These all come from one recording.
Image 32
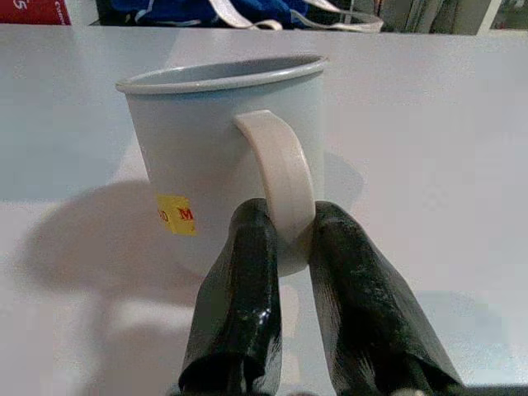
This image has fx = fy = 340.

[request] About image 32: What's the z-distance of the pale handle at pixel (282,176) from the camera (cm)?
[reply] 8.1 centimeters
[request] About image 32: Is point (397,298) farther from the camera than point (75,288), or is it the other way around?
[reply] point (75,288)
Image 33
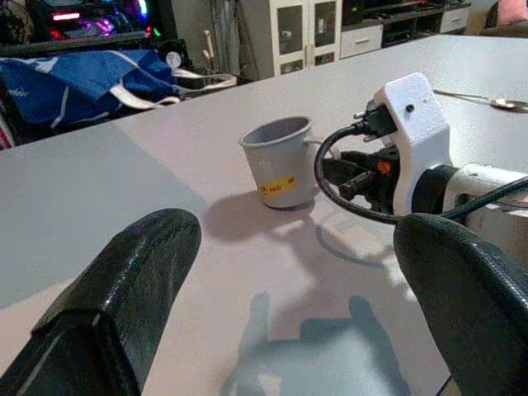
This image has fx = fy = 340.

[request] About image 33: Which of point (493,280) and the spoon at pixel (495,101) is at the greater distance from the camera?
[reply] the spoon at pixel (495,101)
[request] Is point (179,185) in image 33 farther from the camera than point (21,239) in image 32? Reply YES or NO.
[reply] YES
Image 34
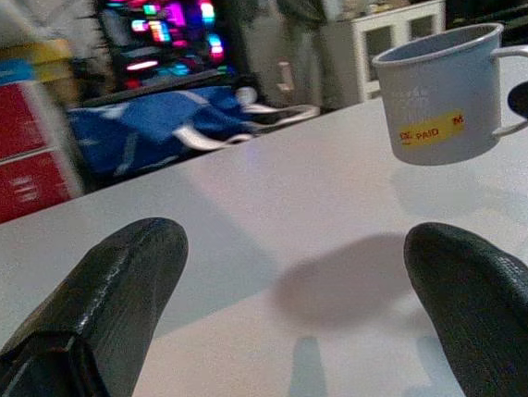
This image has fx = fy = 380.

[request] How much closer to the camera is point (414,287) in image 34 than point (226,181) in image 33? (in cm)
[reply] 32.8 centimeters
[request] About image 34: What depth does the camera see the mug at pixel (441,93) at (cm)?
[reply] 25.7 centimeters
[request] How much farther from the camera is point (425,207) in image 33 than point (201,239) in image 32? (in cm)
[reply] 10.3 centimeters
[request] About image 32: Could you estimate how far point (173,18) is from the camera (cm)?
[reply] 60.7 centimeters
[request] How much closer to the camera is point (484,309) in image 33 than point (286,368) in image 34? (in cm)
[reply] 15.6 centimeters
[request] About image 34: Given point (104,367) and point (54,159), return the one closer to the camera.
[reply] point (104,367)
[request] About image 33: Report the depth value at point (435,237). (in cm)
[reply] 8.3 centimeters
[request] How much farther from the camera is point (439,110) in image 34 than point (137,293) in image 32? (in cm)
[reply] 12.1 centimeters
